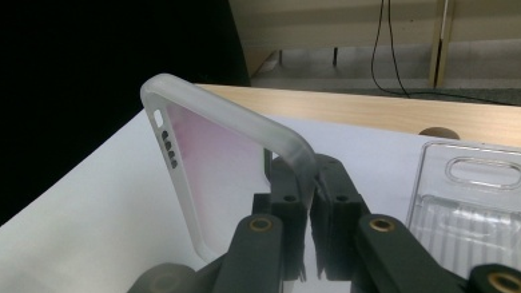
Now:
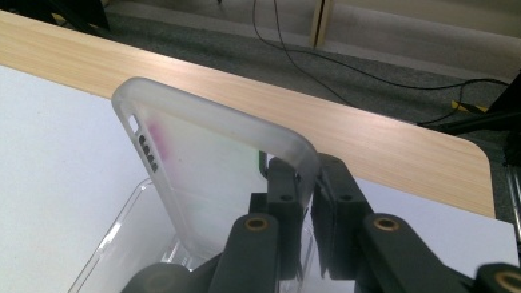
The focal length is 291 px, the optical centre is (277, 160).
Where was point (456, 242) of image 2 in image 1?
out of view
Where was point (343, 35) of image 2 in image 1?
[465, 71]
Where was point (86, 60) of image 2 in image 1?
[301, 105]
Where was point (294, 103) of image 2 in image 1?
[477, 111]
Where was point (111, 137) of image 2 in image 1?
[347, 144]
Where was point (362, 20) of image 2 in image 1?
[484, 53]
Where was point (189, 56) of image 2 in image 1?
hidden
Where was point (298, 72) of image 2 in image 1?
hidden
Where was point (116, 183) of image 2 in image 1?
[363, 171]
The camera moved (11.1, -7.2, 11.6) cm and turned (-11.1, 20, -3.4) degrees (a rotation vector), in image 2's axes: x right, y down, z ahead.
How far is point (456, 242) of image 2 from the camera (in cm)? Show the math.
Match in image 1: out of view, so can't triangulate
Depth ≈ 22.5 cm
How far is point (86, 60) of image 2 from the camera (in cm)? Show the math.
Match in image 1: (301, 105)
Lens distortion: small
Without the rotation = (301, 105) rotated by (11.1, -20, 3.4) degrees = (201, 39)
Parallax in x = 201 - 86 = 115 px
Pixels from centre = 201 - 277 = -76 px
Depth = (focal length × move right - pixels from centre × move ahead) / parallax = (291 × 11.1 - (-76) × 11.6) / 115 = (3230.1 - (-881.6)) / 115 = 4111.7 / 115 = 35.8 cm
